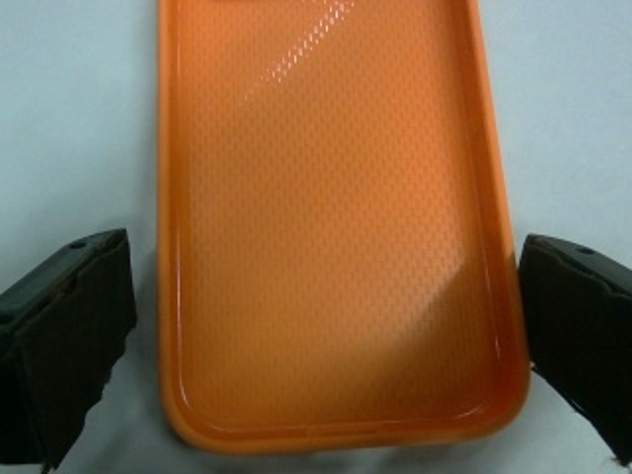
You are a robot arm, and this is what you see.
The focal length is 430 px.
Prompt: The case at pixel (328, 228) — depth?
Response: roughly 4.0 inches

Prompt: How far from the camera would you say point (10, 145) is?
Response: roughly 3.9 inches

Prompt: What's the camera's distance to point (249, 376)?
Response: roughly 3.7 inches

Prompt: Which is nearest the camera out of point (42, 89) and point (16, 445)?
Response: point (16, 445)

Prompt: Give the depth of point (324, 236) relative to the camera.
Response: roughly 4.0 inches

